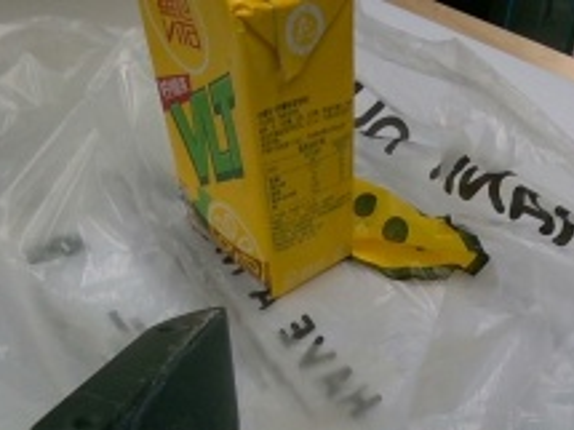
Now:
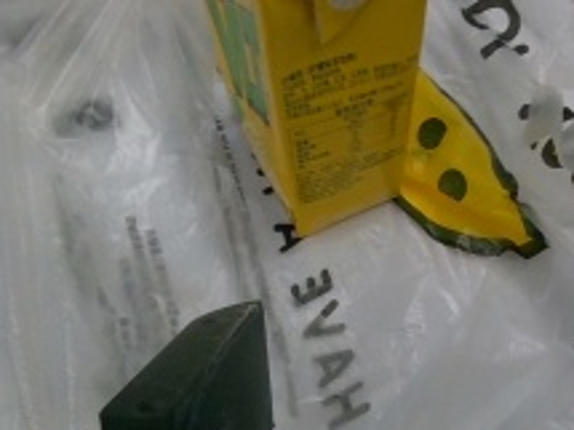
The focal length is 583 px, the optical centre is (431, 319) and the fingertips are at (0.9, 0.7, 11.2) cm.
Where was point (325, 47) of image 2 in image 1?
[287, 87]
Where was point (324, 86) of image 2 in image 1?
[288, 124]
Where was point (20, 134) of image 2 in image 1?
[1, 262]
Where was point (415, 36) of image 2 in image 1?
[347, 81]
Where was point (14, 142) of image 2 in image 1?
out of view
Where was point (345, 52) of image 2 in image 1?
[301, 94]
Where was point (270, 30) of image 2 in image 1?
[249, 71]
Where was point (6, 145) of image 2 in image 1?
out of view
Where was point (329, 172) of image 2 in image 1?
[297, 214]
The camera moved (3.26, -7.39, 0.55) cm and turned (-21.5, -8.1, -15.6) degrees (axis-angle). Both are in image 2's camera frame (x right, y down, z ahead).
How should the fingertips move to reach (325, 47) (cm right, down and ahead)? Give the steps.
In image 1: (287, 87)
Lens distortion: small
With the camera's turn undone = (287, 87) rotated by (21.5, 8.1, 15.6) degrees = (464, -248)
Shift in y = -248 - 47 = -295 px
Pixels from centre = -248 - 319 = -567 px
Depth = (focal length * move down - pixels from centre * move ahead) / shift = (583 * (-7.39) - (-567) * 0.55) / (-295) = (-4308.37 - (-311.85)) / (-295) = -3996.52 / (-295) = 13.5 cm
Right of the camera = (x - centre x) * depth / focal length = (325 - 431) * 13.5 / 583 = -2.5 cm
Down from the camera = (y - centre y) * depth / focal length = (47 - 319) * 13.5 / 583 = -6.3 cm
From the fingertips = (right, down, depth) - fingertips = (-2.5, -6.3, 13.5) - (0.9, 0.7, 11.2) = (-3.4, -7.0, 2.3) cm
Would the fingertips close on that exact spot? no
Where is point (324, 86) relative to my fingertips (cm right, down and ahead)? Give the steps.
In image 1: (288, 124)
Lens distortion: small
With the camera's turn undone = (288, 124) rotated by (21.5, 8.1, 15.6) degrees = (453, -190)
Shift in y = -190 - 86 = -276 px
Pixels from centre = -190 - 319 = -509 px
Depth = (focal length * move down - pixels from centre * move ahead) / shift = (583 * (-7.39) - (-509) * 0.55) / (-276) = (-4308.37 - (-279.95)) / (-276) = -4028.42 / (-276) = 14.6 cm
Right of the camera = (x - centre x) * depth / focal length = (324 - 431) * 14.6 / 583 = -2.7 cm
Down from the camera = (y - centre y) * depth / focal length = (86 - 319) * 14.6 / 583 = -5.8 cm
From the fingertips = (right, down, depth) - fingertips = (-2.7, -5.8, 14.6) - (0.9, 0.7, 11.2) = (-3.6, -6.5, 3.4) cm
Would the fingertips close on that exact spot? no
